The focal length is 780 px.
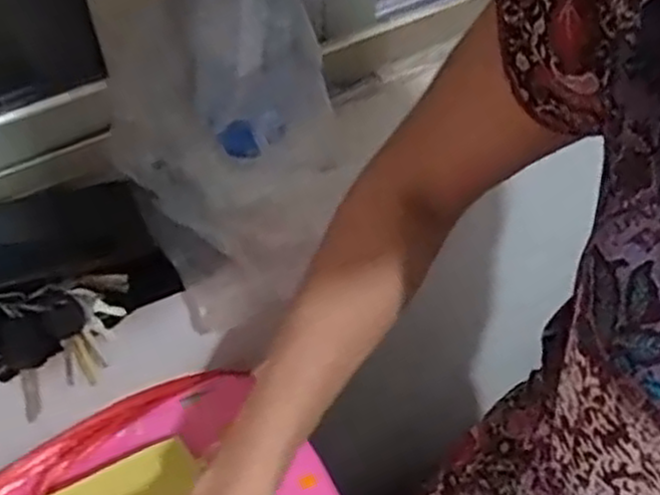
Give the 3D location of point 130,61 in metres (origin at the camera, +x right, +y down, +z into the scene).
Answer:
(-0.132, -0.122, 0.528)

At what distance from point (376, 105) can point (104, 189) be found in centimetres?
24.4

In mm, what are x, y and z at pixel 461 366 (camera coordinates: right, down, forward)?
(177, 161, 1031)

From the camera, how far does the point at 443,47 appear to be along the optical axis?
0.697m

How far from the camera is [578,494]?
302 millimetres

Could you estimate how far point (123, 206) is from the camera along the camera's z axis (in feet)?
2.109

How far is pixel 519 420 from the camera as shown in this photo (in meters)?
0.469

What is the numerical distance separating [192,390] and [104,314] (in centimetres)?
14.7

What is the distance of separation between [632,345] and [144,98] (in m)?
0.401

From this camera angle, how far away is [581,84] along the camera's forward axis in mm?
300

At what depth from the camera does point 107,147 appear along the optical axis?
0.593 metres

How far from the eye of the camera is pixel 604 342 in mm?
262

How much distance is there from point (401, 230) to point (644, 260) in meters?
0.192

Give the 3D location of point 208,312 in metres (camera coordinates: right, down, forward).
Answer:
(-0.089, 0.049, 0.567)

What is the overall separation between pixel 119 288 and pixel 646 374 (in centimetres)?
40.7

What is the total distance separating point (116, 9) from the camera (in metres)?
0.589

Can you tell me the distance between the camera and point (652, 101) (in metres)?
0.233

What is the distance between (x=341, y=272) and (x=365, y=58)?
28.8 cm
